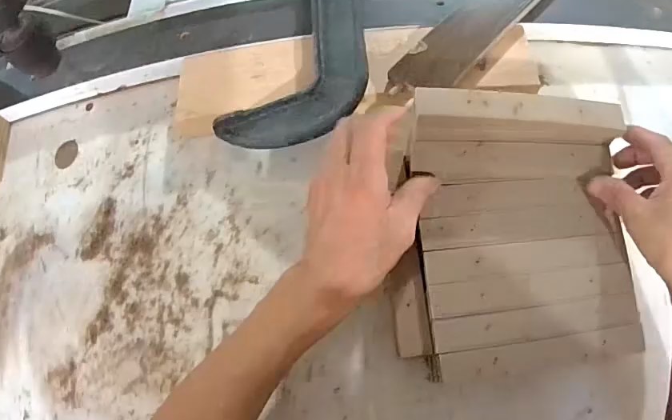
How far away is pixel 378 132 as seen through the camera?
33.8cm

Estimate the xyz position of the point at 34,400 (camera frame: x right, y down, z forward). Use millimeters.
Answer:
(-334, 188, 427)

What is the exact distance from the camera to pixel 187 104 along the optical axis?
0.490 meters

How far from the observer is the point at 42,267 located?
474 millimetres

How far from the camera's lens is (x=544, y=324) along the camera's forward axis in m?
0.346

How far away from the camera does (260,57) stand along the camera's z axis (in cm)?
48.2

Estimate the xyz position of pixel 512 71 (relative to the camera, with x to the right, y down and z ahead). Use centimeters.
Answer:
(16.9, -14.1, 45.3)

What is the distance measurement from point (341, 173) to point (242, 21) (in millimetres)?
272

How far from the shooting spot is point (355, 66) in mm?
428

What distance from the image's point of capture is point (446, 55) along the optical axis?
44.8cm

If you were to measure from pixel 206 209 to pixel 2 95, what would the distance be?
36.6 centimetres

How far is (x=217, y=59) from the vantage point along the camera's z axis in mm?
487

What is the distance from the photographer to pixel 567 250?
0.363 metres

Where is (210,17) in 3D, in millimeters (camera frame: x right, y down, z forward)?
(-145, -215, 511)
